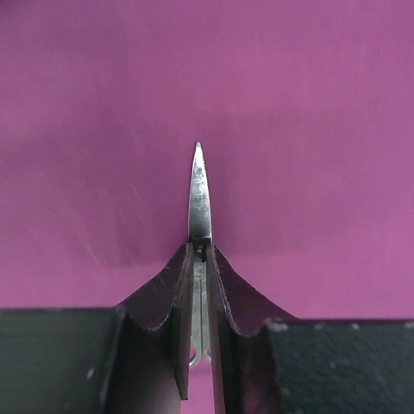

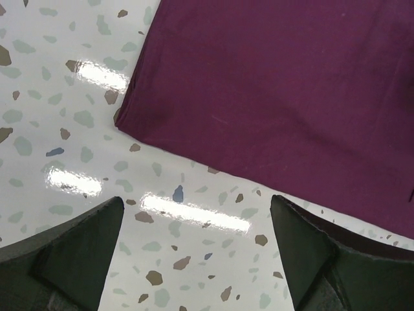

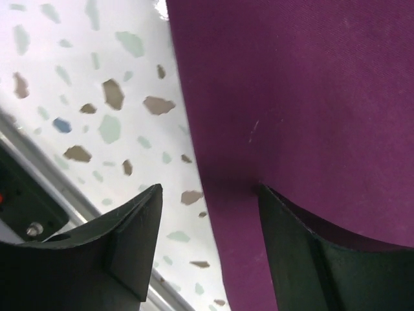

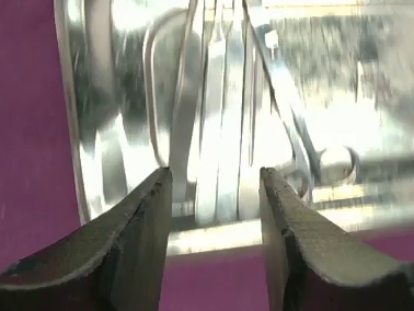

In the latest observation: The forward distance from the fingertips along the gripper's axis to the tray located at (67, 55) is 7.0 cm.
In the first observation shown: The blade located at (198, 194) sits 2.9 cm from the gripper's fingertips.
